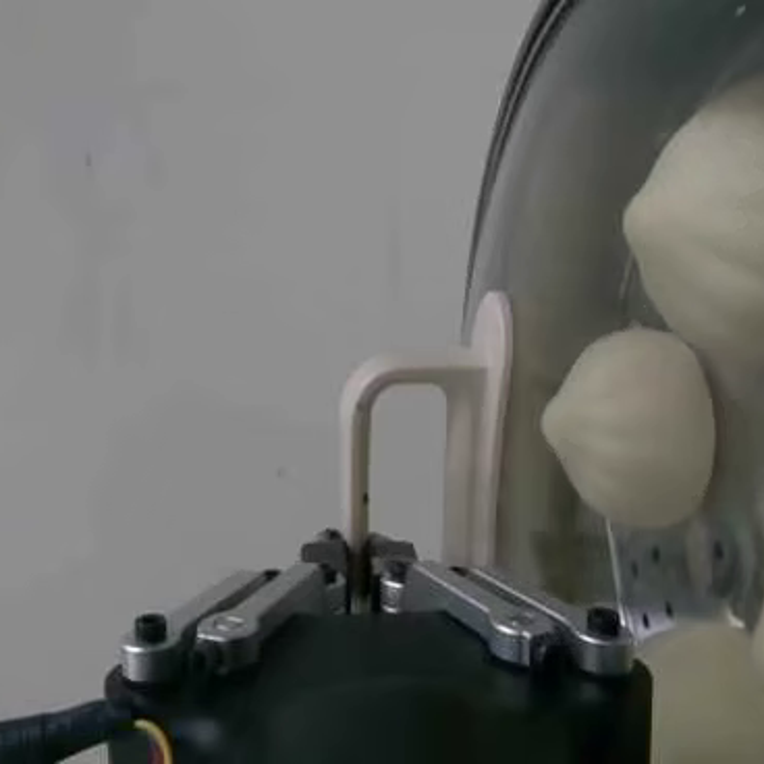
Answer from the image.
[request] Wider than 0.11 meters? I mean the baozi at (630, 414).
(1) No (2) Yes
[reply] 1
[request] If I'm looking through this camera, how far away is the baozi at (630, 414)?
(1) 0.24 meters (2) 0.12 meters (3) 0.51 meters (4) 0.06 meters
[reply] 1
